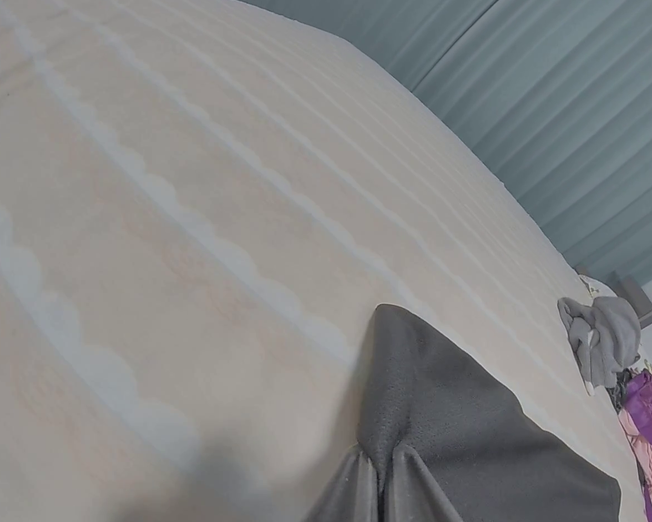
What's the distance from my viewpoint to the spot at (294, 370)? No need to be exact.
about 0.12 m

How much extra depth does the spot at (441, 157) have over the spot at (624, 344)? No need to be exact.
about 0.25 m

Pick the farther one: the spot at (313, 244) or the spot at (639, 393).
the spot at (639, 393)

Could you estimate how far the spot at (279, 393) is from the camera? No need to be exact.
about 0.11 m

